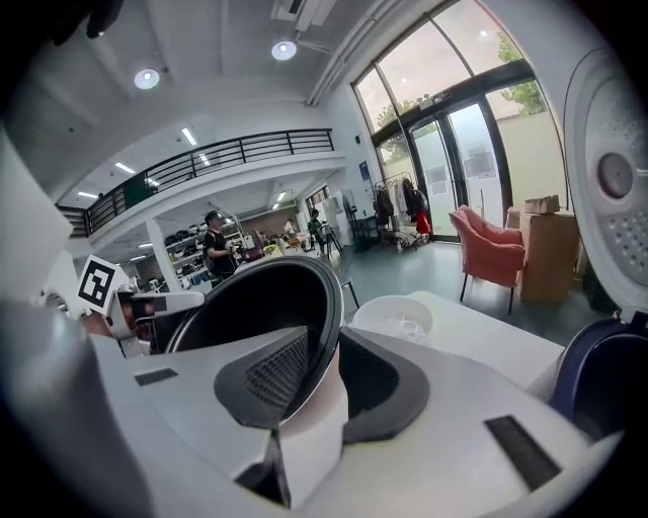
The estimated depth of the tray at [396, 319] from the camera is 0.39 meters.
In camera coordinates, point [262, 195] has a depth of 5.33 meters.
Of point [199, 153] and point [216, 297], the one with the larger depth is point [199, 153].
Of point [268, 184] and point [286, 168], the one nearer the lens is point [286, 168].
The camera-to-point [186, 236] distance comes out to 2.94 meters.
